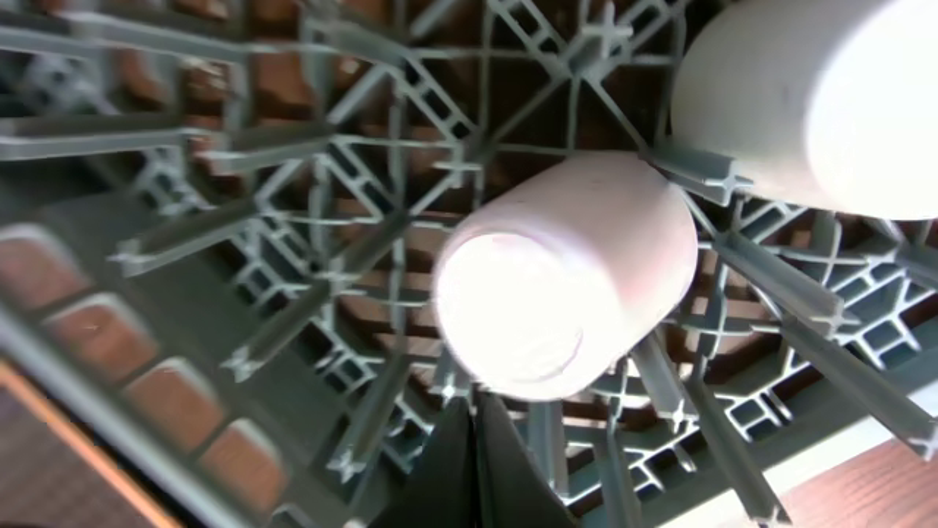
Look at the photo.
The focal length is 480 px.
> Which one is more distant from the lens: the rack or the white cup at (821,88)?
the rack
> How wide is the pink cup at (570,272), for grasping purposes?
2.0 in
